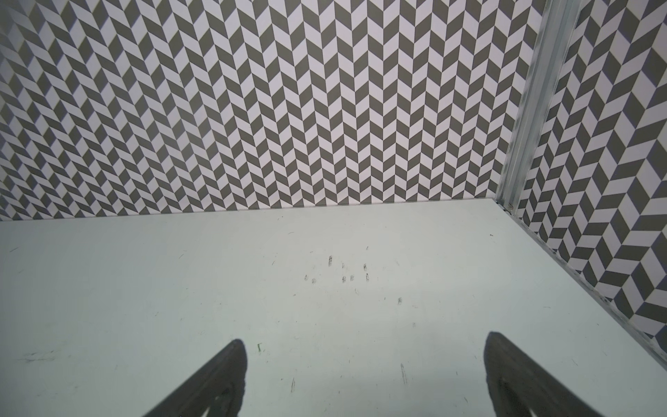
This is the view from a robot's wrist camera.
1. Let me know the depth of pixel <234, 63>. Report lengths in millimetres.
390 millimetres.
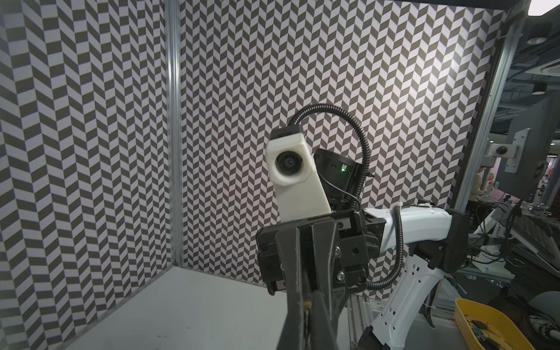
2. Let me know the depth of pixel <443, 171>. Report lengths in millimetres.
649 millimetres.
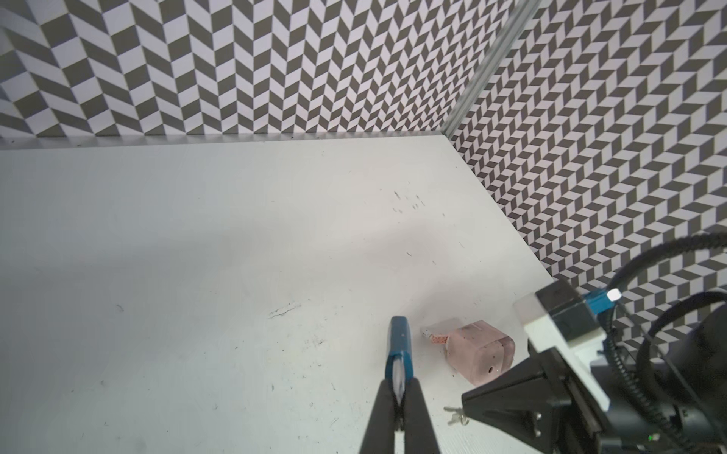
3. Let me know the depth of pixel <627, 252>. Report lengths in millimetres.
577 millimetres.
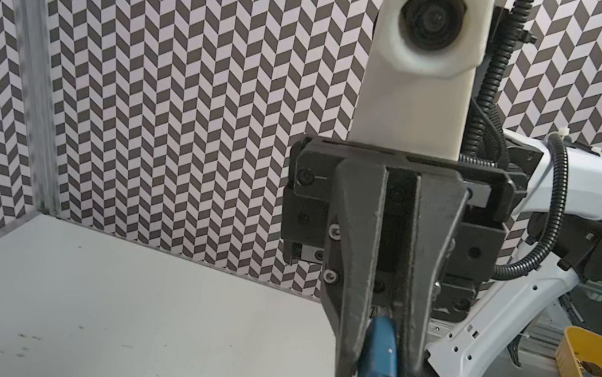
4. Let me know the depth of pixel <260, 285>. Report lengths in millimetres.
751 millimetres.
